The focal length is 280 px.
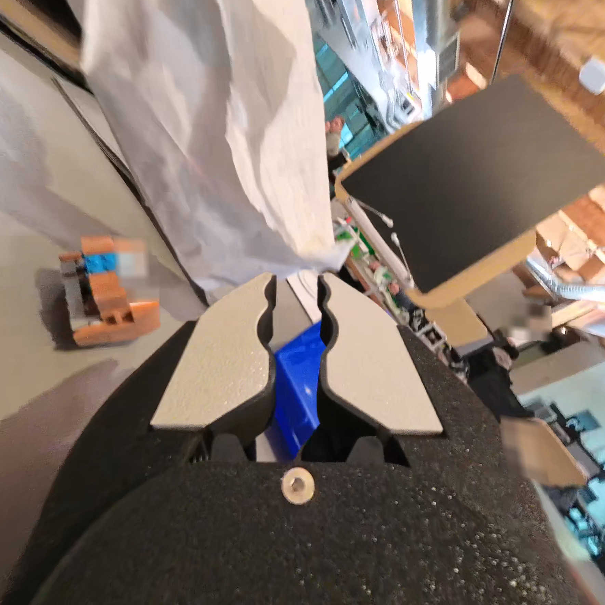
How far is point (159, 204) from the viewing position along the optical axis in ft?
0.646

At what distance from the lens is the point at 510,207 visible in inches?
19.41

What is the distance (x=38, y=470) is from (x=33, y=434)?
18 mm

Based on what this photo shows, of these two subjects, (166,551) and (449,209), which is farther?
(449,209)

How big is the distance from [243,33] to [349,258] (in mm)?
1659

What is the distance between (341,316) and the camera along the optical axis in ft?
0.326

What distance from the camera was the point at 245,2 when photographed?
0.415ft

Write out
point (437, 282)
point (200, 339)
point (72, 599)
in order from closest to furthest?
point (72, 599)
point (200, 339)
point (437, 282)

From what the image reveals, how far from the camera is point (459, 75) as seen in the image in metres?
4.761

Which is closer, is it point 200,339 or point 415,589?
point 415,589

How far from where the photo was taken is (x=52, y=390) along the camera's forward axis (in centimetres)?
15.9

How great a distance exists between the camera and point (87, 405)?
16.8 centimetres

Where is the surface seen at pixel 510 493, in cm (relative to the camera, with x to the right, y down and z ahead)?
(4.0, 3.7, 5.5)

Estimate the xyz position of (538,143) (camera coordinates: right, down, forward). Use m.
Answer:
(0.448, -0.302, 0.518)

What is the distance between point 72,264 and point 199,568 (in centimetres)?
20.7

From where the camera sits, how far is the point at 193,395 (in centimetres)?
7.0

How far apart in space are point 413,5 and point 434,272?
4.309m

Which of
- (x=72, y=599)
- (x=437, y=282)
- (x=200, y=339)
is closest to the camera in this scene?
(x=72, y=599)

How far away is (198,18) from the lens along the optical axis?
0.134 m

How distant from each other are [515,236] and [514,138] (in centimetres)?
20.6

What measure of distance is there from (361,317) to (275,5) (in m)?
0.162

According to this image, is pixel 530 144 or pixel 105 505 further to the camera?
pixel 530 144

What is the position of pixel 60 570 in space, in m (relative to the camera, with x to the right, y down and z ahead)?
(-0.035, 0.039, 0.041)
